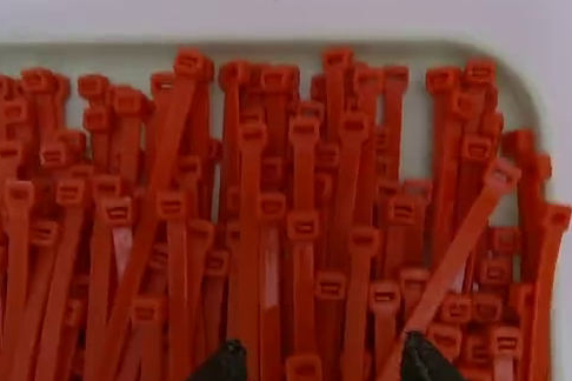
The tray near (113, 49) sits 129 millimetres from the gripper's fingertips.
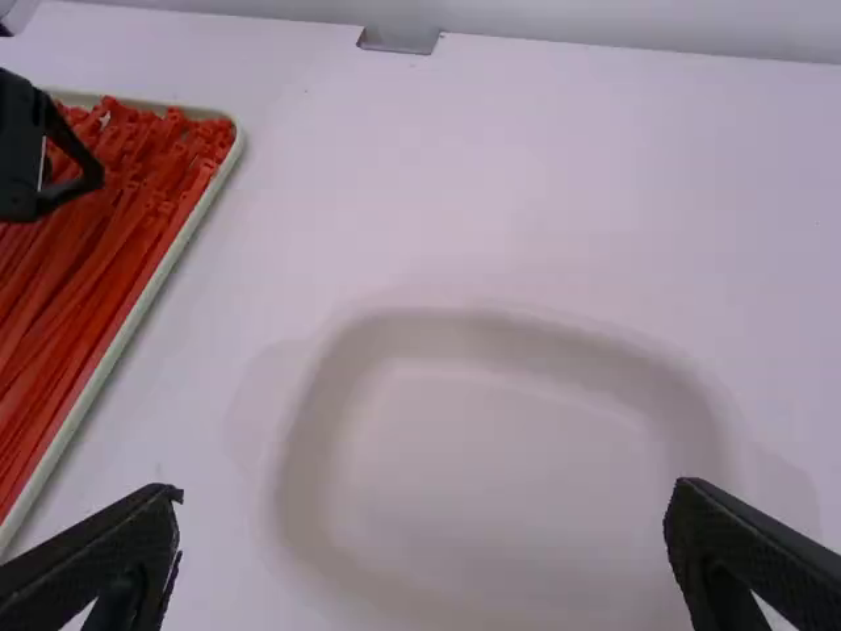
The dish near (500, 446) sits 162 millimetres from the gripper's fingertips.
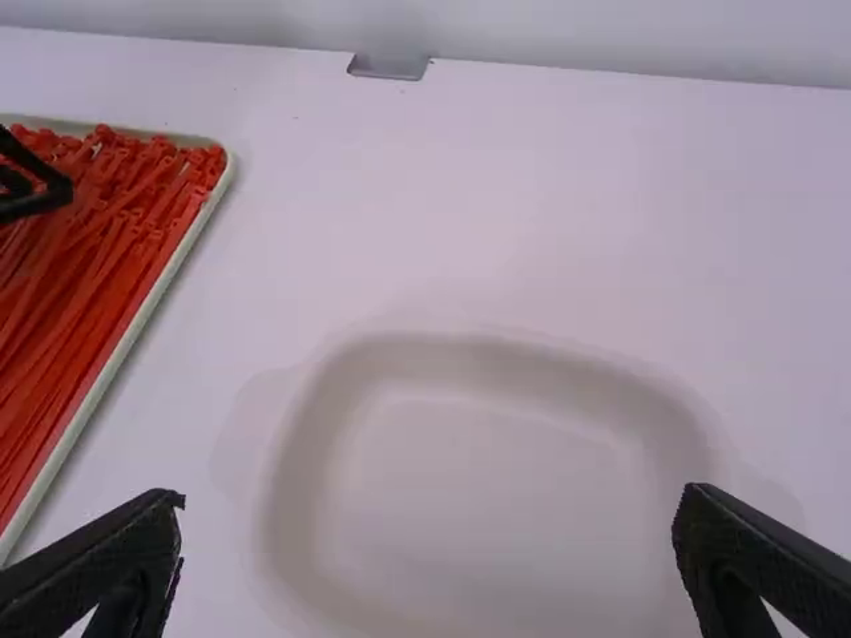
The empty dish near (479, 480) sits 163 millimetres from the gripper's fingertips.
